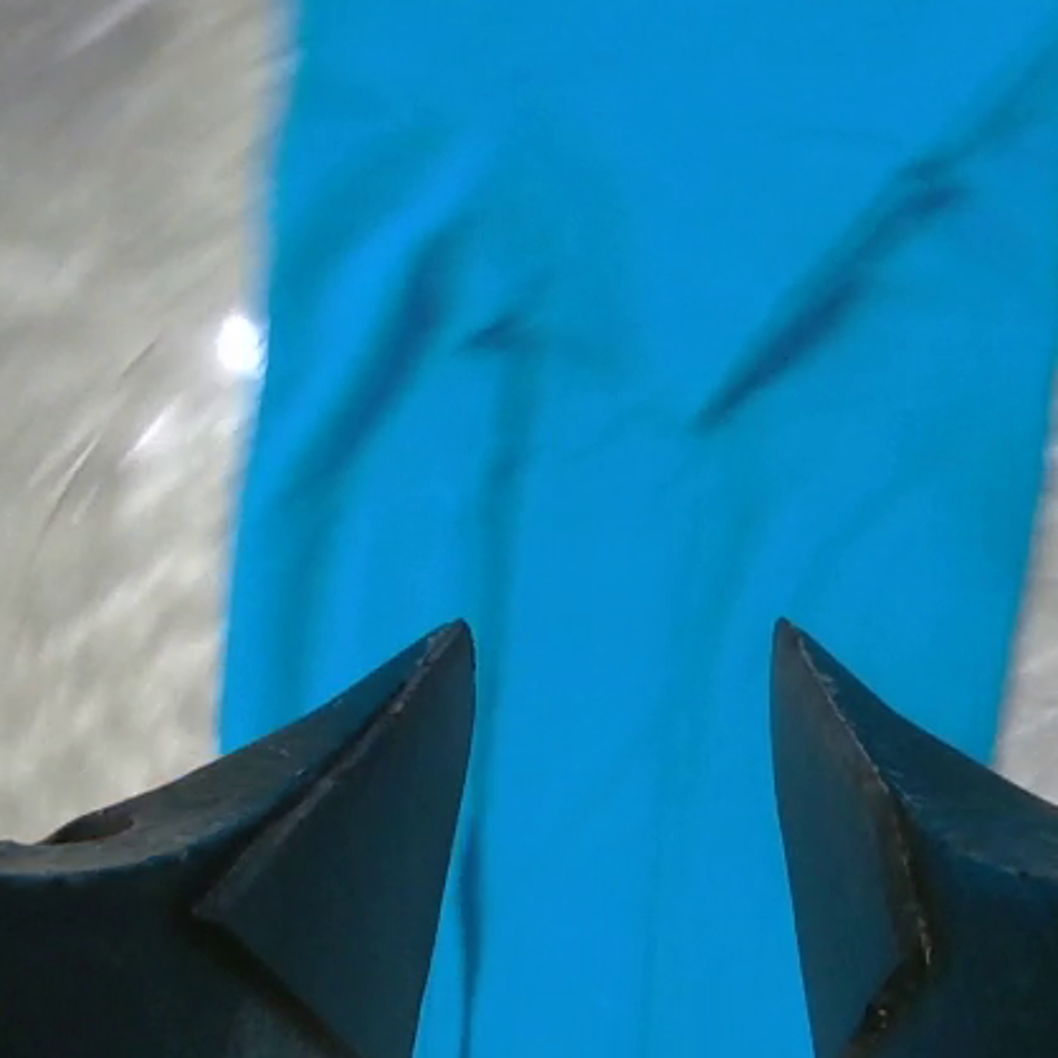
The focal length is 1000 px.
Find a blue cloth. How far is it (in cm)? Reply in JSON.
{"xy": [669, 284], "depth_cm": 27.9}
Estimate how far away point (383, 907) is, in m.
0.101
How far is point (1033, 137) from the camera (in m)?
0.258
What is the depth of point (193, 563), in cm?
33.5
